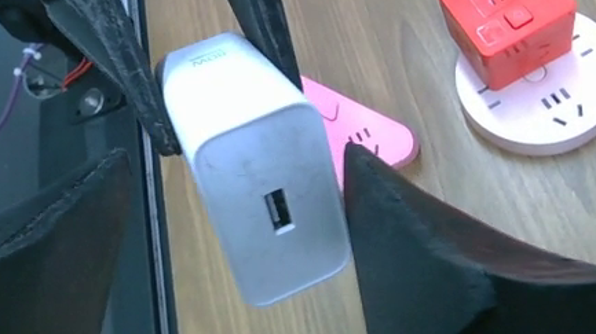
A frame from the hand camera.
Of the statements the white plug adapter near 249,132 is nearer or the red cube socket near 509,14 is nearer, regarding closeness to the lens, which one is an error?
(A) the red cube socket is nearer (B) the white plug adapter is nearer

(A) the red cube socket is nearer

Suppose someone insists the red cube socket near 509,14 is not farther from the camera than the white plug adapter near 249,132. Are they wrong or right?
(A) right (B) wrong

(B) wrong

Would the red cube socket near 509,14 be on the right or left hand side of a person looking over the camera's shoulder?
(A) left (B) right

(B) right

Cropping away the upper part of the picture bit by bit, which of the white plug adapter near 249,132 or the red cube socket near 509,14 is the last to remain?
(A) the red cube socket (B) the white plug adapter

(B) the white plug adapter

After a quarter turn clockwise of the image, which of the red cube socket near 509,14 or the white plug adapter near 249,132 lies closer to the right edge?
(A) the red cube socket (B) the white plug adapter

(A) the red cube socket

